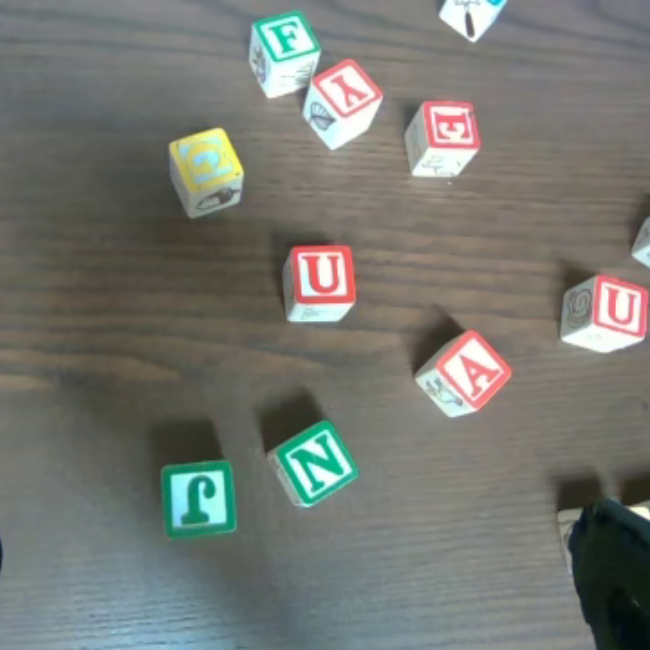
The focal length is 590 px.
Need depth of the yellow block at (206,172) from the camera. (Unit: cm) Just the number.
29.4
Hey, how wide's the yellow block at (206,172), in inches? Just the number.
1.4
